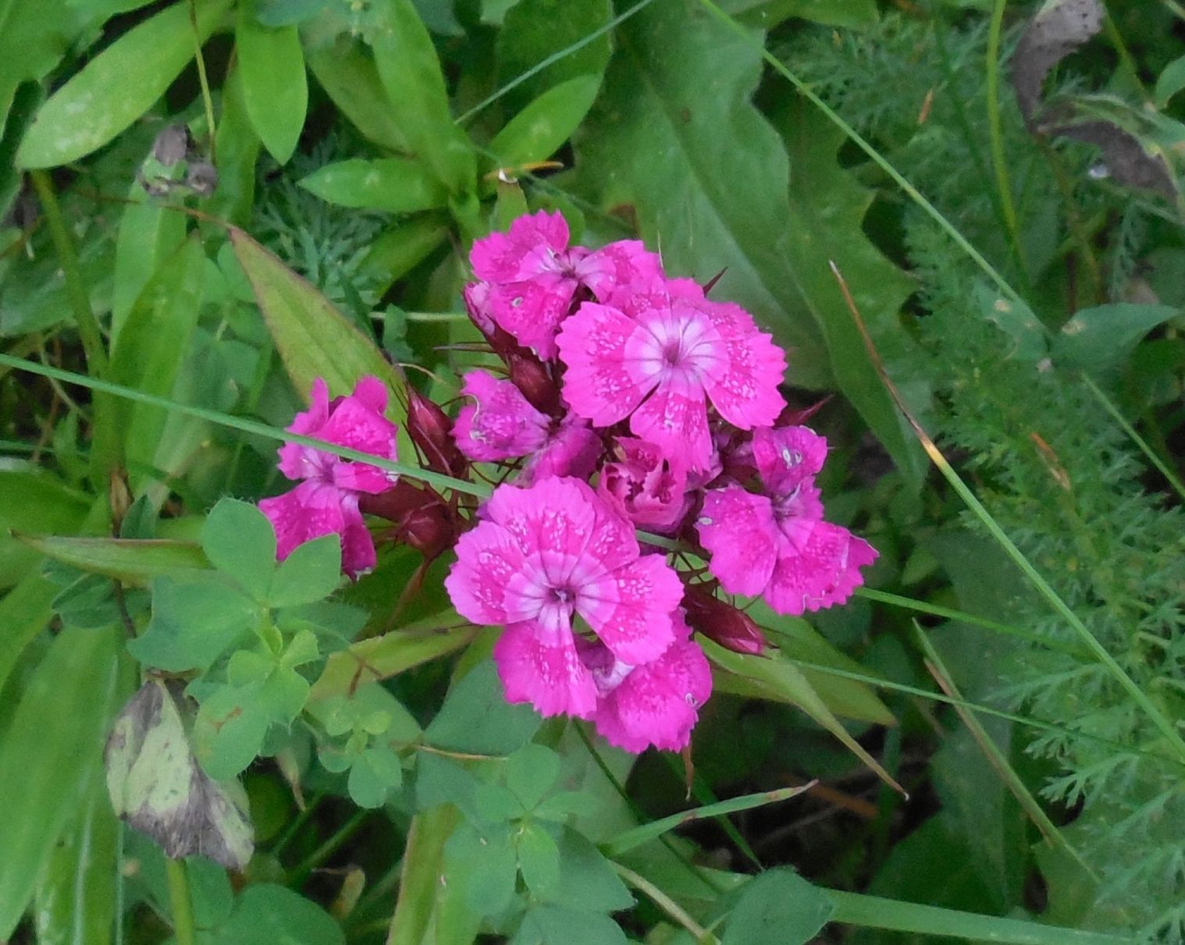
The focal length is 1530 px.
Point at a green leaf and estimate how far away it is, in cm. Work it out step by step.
Location: (859, 270)
Opposite edges: (791, 96), (909, 480)
Span in the image = √((909 − 791)² + (480 − 96)²) = 402 px
True span ≈ 5.2 cm
Depth = focal length × true span / span in the image = 1530 × 5.2 / 402 = 19.8 cm
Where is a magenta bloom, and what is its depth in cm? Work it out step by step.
Location: (560, 585)
Opposite edges: (494, 491), (629, 663)
Span in the image = √((629 − 494)² + (663 − 491)²) = 219 px
True span ≈ 2.0 cm
Depth = focal length × true span / span in the image = 1530 × 2.0 / 219 = 14.0 cm
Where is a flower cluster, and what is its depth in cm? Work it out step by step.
Location: (597, 477)
Opposite edges: (318, 387), (830, 605)
Span in the image = √((830 − 318)² + (605 − 387)²) = 556 px
True span ≈ 5.4 cm
Depth = focal length × true span / span in the image = 1530 × 5.4 / 556 = 14.9 cm
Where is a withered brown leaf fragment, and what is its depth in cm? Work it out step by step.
Location: (172, 784)
Opposite edges: (122, 711), (229, 867)
Span in the image = √((229 − 122)² + (867 − 711)²) = 189 px
True span ≈ 2.0 cm
Depth = focal length × true span / span in the image = 1530 × 2.0 / 189 = 16.2 cm
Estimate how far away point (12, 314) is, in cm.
20.0
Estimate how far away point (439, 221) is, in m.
0.199
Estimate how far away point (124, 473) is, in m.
0.179
